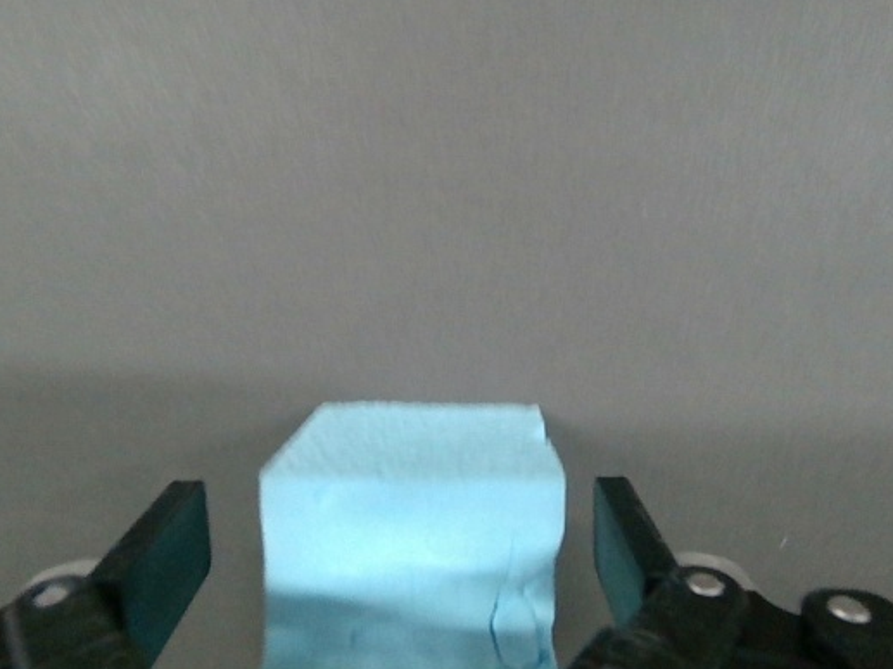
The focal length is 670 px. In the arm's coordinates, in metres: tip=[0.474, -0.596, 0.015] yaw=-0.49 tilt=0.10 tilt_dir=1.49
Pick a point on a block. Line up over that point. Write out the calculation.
Block: pixel (408, 541)
Going straight down, the gripper lands at: (403, 523)
Gap right in the image ≈ 0.004 m
Gap up in the image ≈ 0.008 m (as if seen from straight overhead; perspective puts the point's pixel below the landing spot)
Image right, in the arm's axes = (cos(yaw), sin(yaw)) = (cos(-0.49), sin(-0.49)) = (0.882, -0.471)
Image up, in the arm's axes = (-sin(yaw), cos(yaw)) = (0.471, 0.882)
Move = gap right × image right + gap up × image up = 0.004 × (0.882, -0.471) + 0.008 × (0.471, 0.882) = (0.007, 0.005) m
Target = tip + move = (0.474, -0.596) + (0.007, 0.005) = (0.481, -0.591) m
Distance to move = √(0.007² + 0.005²) = 0.009 m
Lined up before the move (within 0.02 m)? 0.009 < 0.02, so yes
